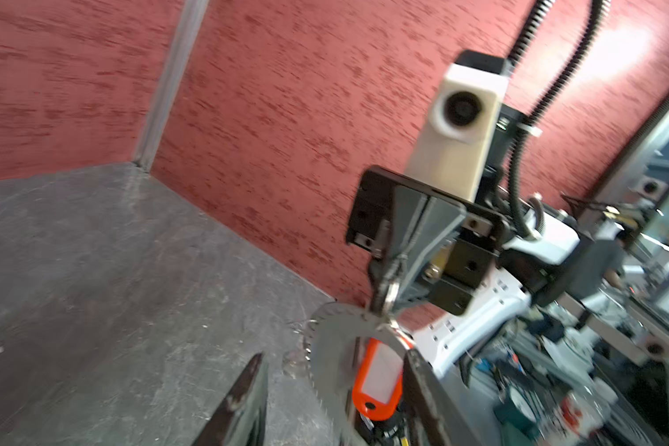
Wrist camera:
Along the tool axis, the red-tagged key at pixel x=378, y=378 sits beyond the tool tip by 3 cm.
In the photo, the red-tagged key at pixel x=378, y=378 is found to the right of the gripper.
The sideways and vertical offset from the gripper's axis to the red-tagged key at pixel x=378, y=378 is 2 cm right and 5 cm down.
